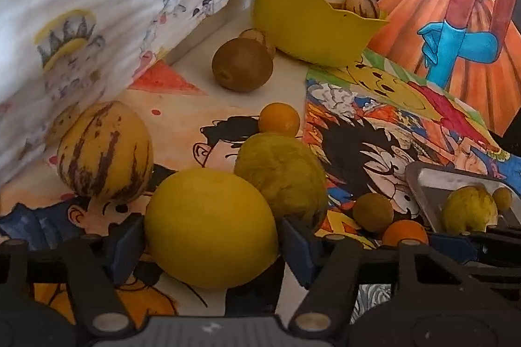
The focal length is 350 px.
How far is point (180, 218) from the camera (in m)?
0.130
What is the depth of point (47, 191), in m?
0.173
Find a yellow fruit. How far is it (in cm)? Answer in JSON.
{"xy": [210, 227], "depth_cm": 12.7}
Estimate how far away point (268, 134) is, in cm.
19.7
